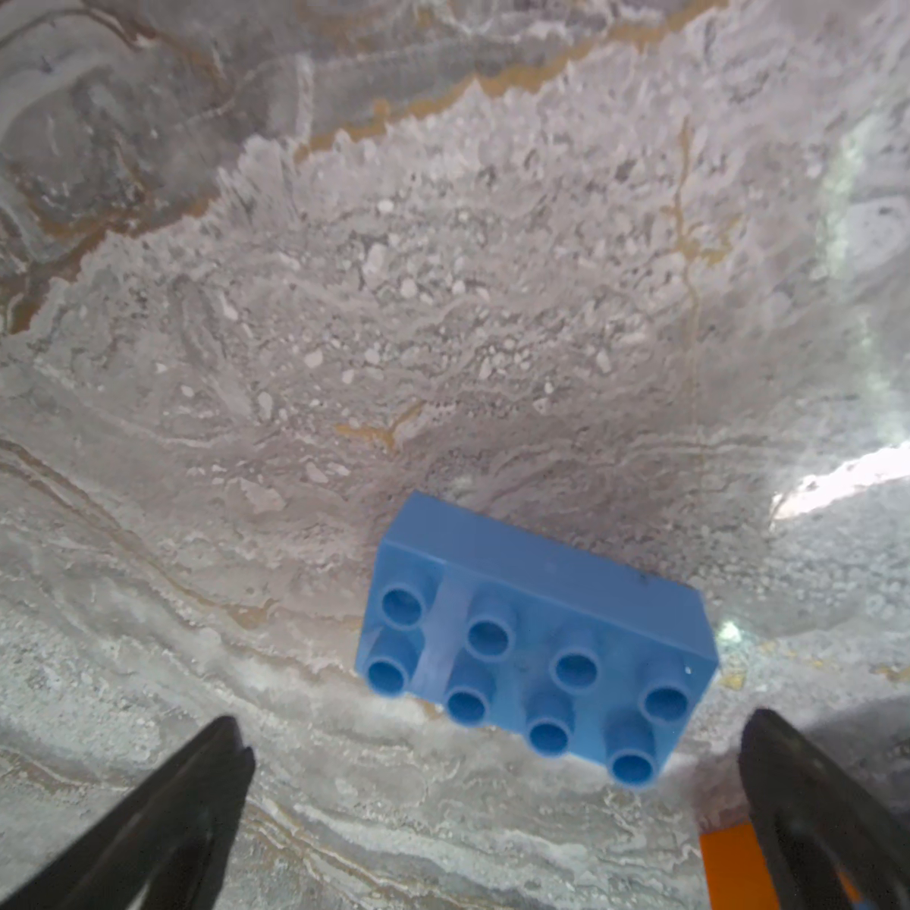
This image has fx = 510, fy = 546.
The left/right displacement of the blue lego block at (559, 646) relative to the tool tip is 1.1 centimetres to the right.
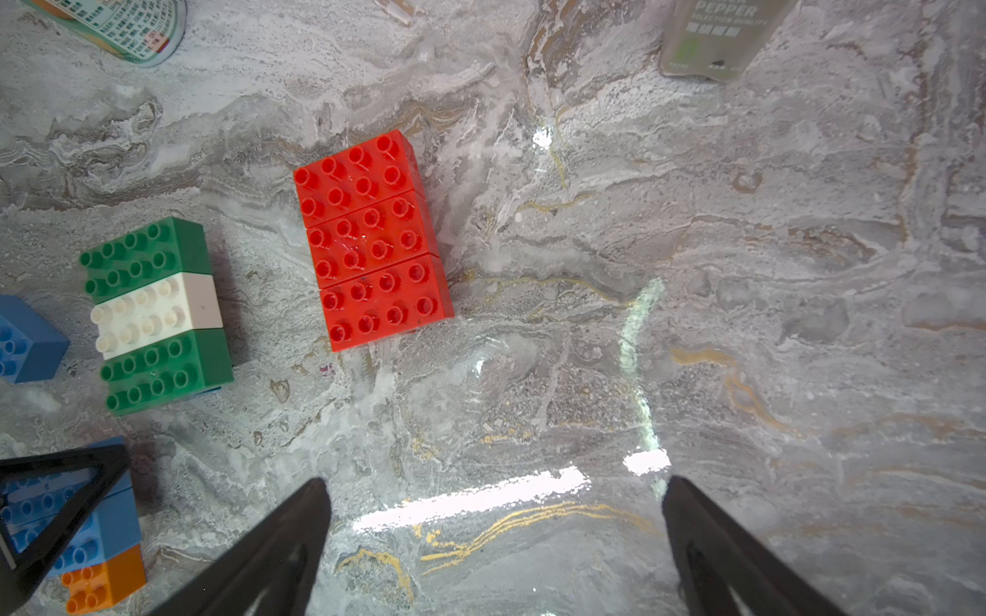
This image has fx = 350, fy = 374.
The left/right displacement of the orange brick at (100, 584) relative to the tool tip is 22.6 centimetres to the left.
